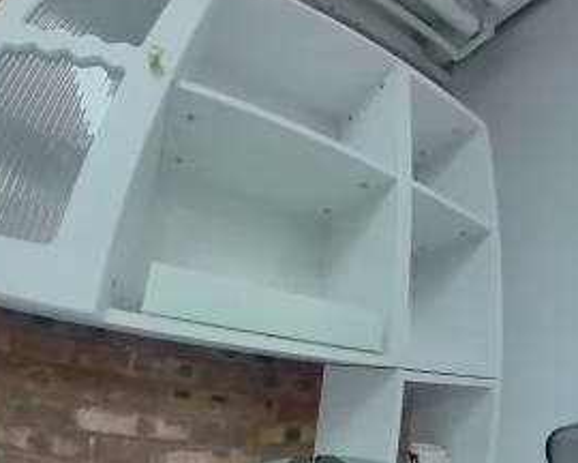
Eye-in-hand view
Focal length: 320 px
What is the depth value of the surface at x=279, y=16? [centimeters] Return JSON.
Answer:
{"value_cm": 63.2}
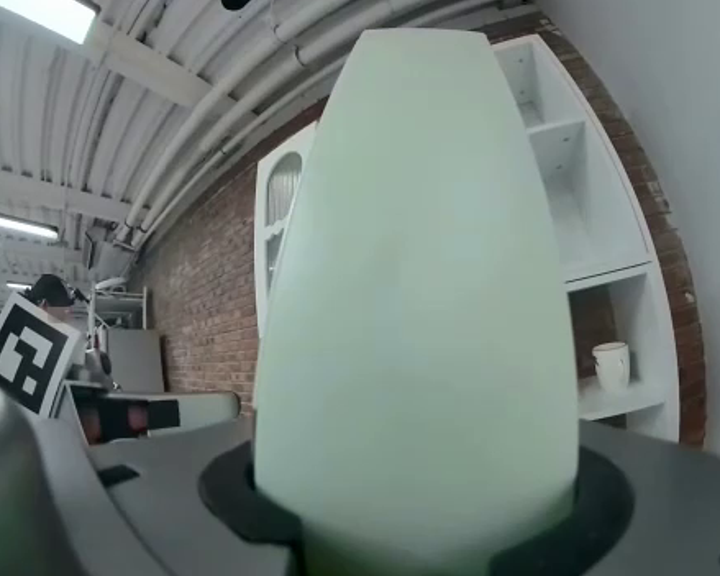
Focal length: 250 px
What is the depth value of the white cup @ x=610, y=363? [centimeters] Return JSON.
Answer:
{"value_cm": 32.9}
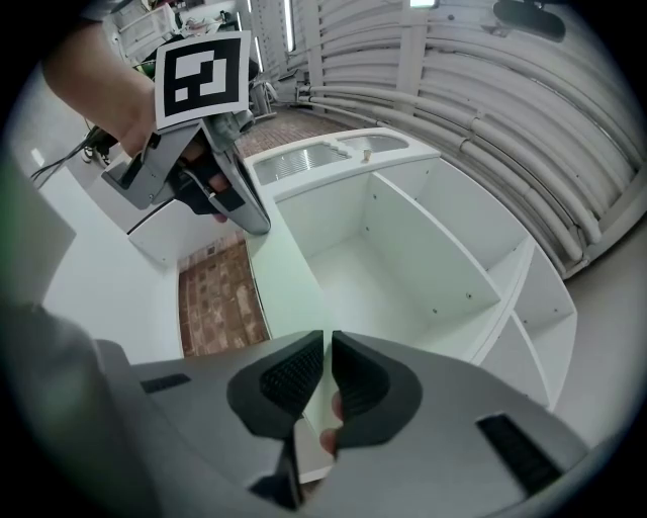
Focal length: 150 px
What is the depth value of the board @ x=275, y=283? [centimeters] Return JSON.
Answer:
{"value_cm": 14.4}
